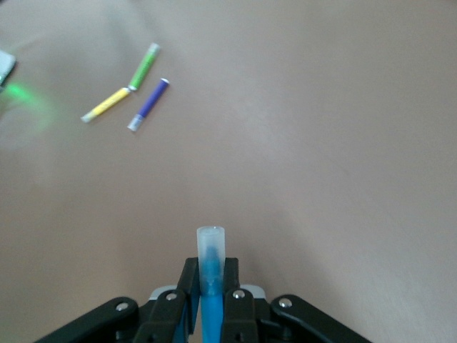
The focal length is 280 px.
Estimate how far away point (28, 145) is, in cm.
72.0
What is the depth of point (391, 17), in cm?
45.7
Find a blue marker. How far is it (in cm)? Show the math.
Position in the image: (154, 96)
Edges: (131, 129), (166, 79)
Size in the image = √((166 - 131)² + (129 - 79)²) = 61 px
Physical size ≈ 13.1 cm
Depth = focal length × physical size / size in the image = 280 × 13.1 / 61 = 60.1 cm
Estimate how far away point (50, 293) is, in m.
0.49
